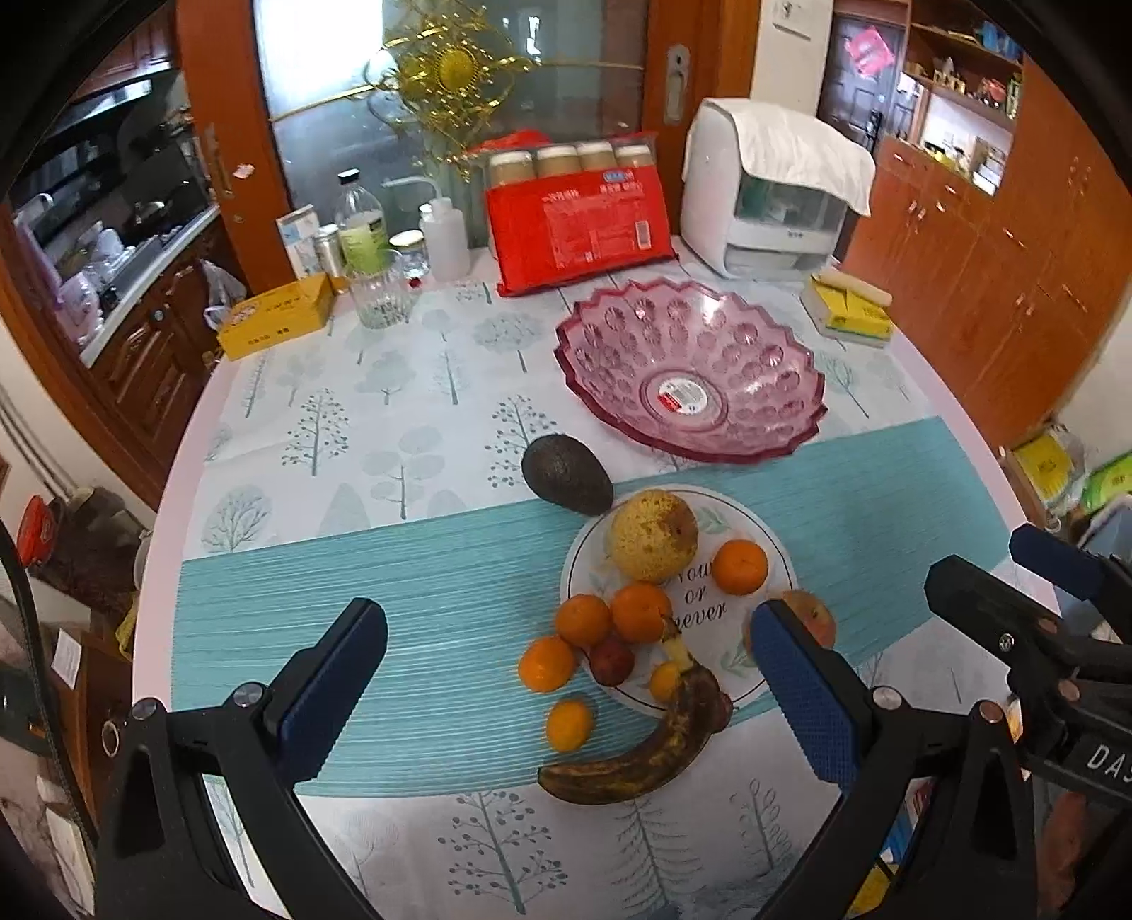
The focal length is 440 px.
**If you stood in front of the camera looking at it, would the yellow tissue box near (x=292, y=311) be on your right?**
Yes.

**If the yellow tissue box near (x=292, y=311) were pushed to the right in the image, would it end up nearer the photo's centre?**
Yes.

